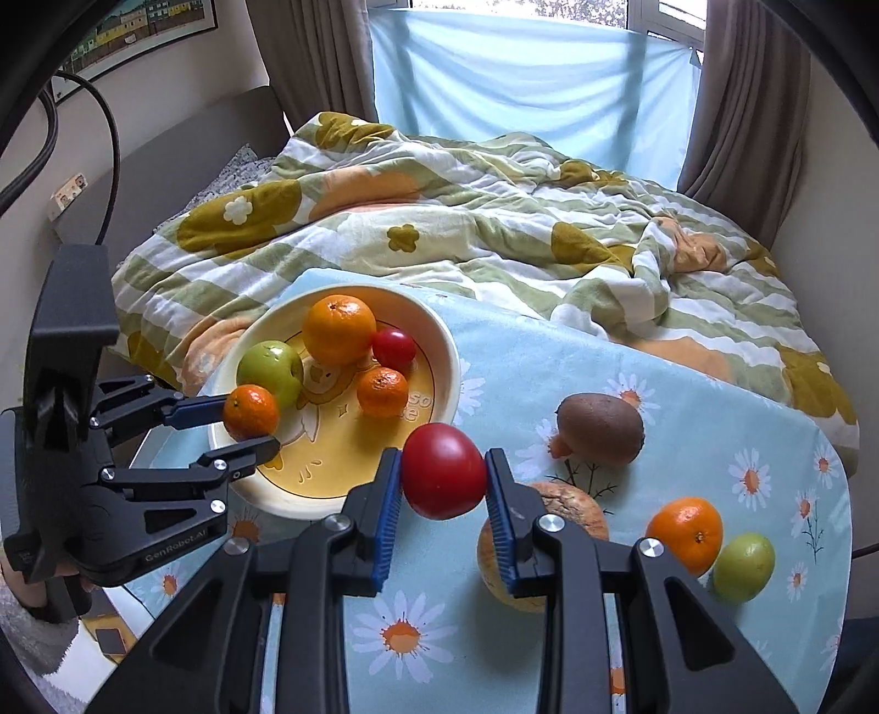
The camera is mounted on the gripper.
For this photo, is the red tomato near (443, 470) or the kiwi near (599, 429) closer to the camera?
The red tomato is closer.

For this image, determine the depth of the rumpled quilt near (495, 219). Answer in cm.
Looks like 64.2 cm.

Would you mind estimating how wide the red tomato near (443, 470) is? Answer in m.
My estimate is 0.029 m.

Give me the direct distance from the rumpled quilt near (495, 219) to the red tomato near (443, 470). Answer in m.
It comes to 0.651 m.

